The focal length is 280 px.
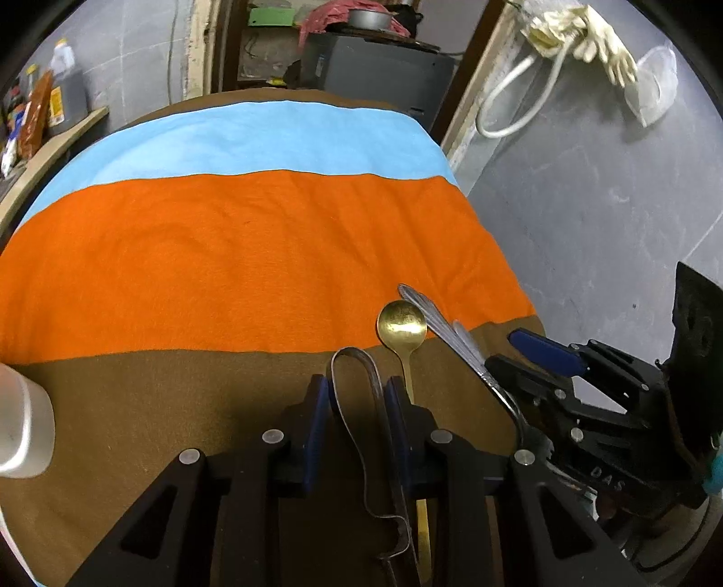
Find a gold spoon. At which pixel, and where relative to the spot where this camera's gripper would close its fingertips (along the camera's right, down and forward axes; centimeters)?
(401,325), offset (2.3, -2.9, 1.1)

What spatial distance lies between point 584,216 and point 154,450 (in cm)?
76.0

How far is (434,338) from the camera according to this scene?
15.3cm

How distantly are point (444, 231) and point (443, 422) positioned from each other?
15.1 centimetres

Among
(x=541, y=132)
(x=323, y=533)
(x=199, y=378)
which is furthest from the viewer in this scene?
(x=541, y=132)

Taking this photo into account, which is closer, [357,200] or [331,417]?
[331,417]

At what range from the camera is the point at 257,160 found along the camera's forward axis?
0.200 meters

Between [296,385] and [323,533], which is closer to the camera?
[323,533]

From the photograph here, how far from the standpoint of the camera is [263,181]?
0.189 m

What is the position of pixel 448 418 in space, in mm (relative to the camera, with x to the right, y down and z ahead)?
(46, 52, 129)

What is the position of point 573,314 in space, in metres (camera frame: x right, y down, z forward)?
(0.516, -0.001, 0.517)

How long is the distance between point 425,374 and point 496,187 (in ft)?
2.606

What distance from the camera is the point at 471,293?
0.610 ft

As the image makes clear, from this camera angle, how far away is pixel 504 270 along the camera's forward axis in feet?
0.705

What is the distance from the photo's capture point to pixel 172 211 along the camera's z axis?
0.152m

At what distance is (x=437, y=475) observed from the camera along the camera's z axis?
6.4cm

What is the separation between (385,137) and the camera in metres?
0.262

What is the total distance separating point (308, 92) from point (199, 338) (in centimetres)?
35.3
